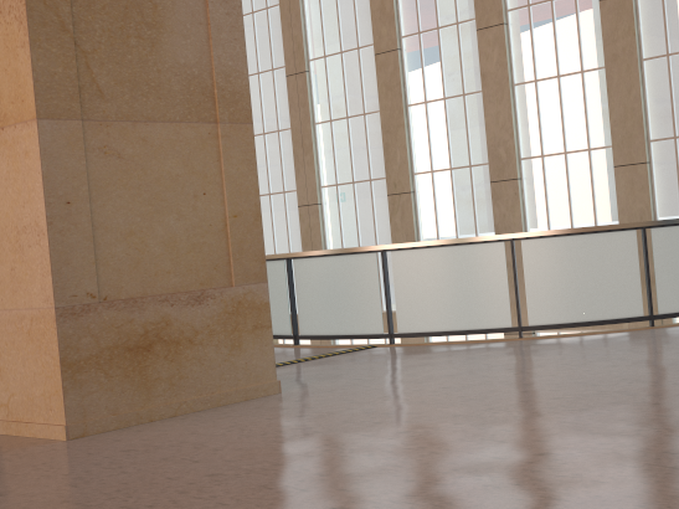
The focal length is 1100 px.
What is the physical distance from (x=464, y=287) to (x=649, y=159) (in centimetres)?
615

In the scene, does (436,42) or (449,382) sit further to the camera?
(436,42)

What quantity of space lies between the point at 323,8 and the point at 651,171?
34.7 ft

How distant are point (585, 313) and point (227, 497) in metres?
10.5

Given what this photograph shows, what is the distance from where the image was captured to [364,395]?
13.4 meters

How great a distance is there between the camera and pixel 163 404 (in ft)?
43.5

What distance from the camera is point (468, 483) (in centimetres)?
817

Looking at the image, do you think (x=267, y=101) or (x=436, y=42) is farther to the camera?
(x=267, y=101)

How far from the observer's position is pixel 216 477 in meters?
9.46

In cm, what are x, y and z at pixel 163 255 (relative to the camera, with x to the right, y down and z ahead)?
(-209, 1, 1341)

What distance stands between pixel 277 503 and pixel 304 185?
2155cm

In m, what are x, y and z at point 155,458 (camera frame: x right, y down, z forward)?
(-1.73, 1.93, 10.67)

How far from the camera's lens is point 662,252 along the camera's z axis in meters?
17.8

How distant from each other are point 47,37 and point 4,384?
404 centimetres

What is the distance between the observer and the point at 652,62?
72.0 ft

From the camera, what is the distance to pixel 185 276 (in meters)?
13.6

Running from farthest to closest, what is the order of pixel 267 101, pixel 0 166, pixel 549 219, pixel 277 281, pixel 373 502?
pixel 267 101, pixel 549 219, pixel 277 281, pixel 0 166, pixel 373 502

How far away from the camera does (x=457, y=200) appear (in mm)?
25927

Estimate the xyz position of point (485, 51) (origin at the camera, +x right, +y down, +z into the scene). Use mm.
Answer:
(3335, -4629, 24805)

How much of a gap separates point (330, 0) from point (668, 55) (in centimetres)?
1001

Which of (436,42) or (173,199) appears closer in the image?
(173,199)

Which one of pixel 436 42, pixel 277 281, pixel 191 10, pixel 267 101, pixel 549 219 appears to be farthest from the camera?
pixel 267 101

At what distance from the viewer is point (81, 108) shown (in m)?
12.8
